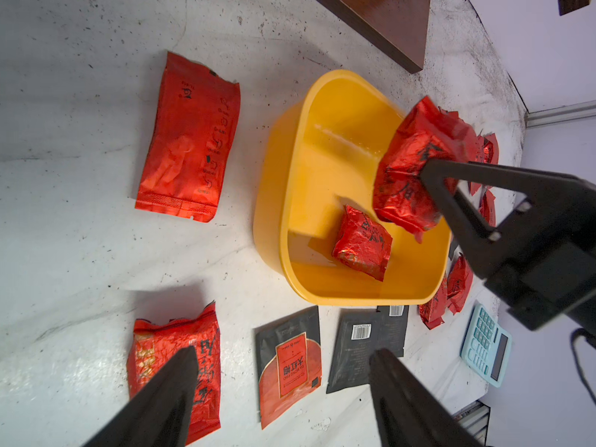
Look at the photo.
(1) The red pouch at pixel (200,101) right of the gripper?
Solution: no
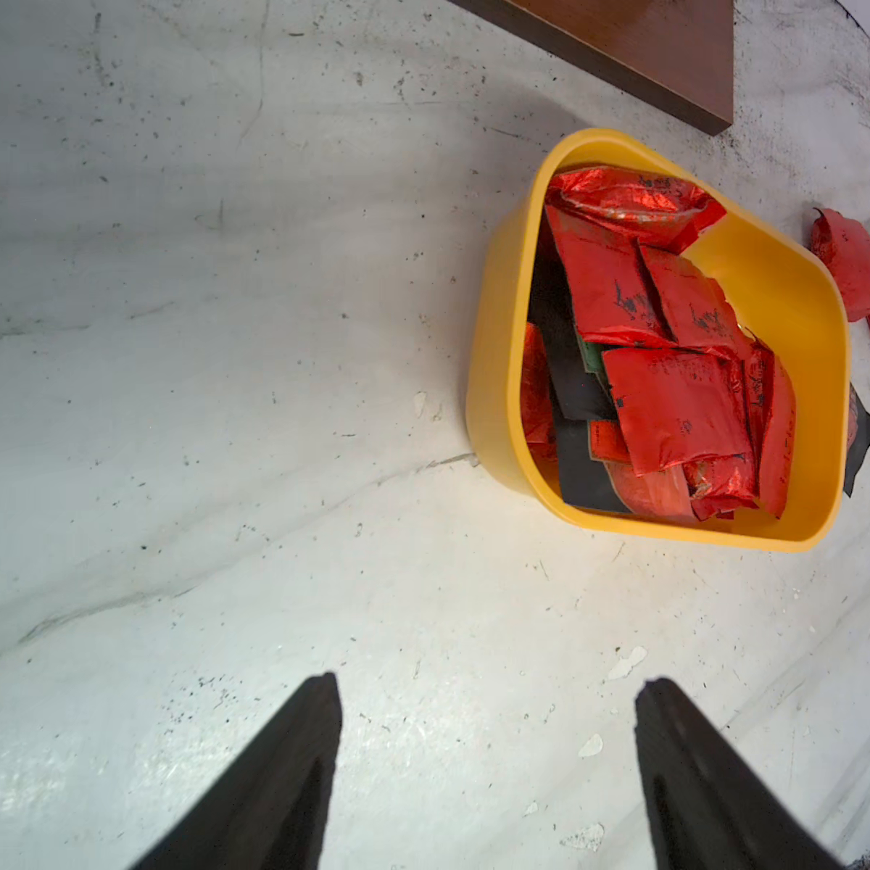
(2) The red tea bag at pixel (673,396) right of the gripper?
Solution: yes
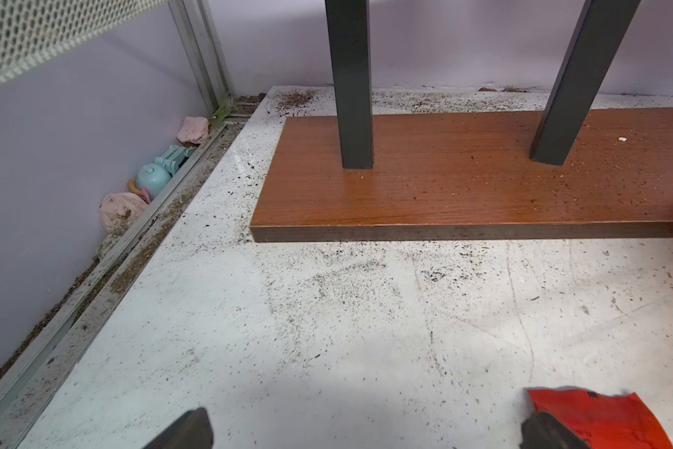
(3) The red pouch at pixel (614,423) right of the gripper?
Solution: yes
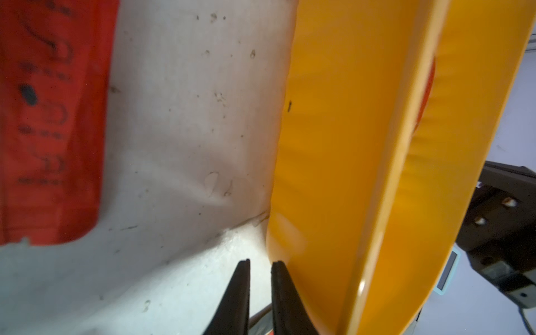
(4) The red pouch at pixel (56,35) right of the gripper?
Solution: no
